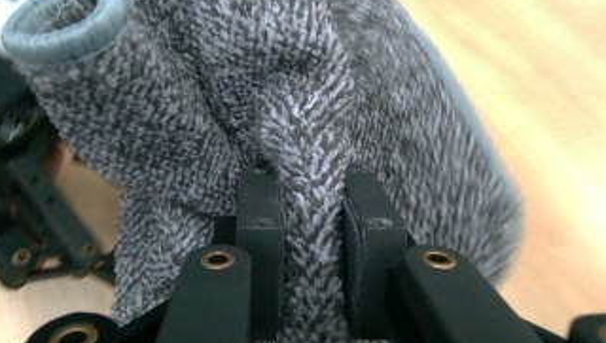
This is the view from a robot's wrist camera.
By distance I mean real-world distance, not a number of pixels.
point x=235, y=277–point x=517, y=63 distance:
30.6 centimetres
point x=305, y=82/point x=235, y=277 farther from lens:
Point x=305, y=82
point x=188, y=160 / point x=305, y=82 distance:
3.2 centimetres
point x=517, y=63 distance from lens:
30.5 centimetres
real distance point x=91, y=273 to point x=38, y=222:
2.7 centimetres
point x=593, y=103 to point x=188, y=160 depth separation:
20.2 centimetres
